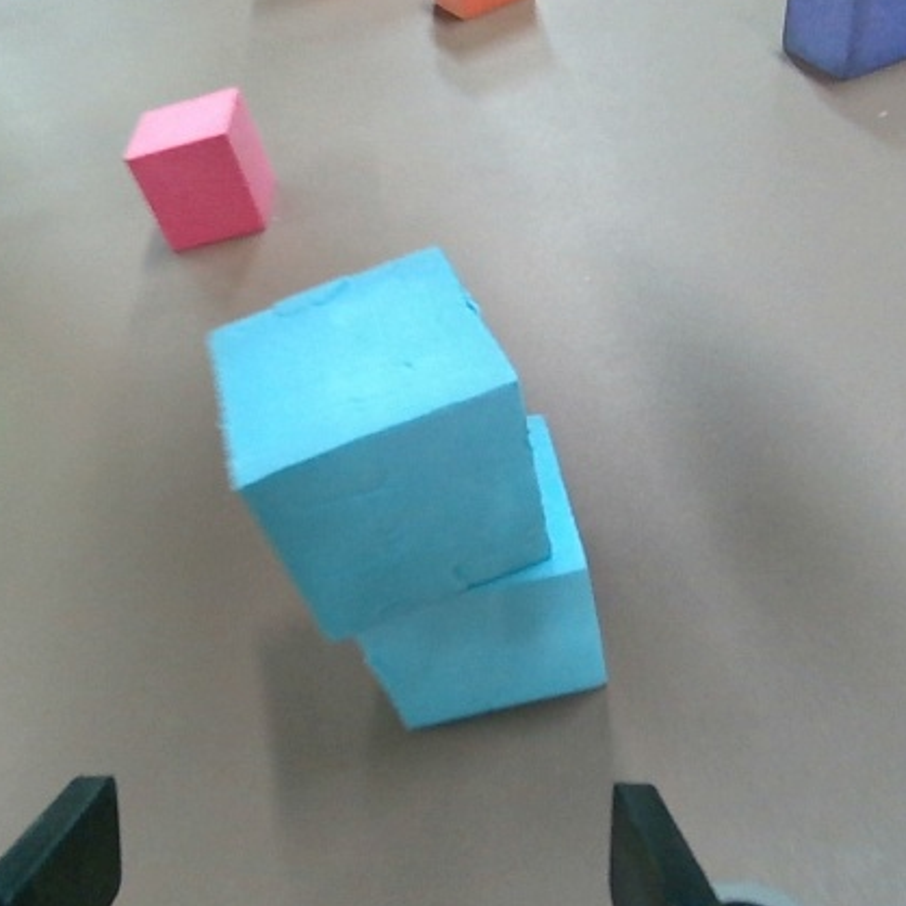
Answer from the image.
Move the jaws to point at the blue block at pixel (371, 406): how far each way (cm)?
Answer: left by 0.1; up by 7.6
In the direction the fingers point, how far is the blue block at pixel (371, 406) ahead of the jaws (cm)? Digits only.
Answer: 2.1
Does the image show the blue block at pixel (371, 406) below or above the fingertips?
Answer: above
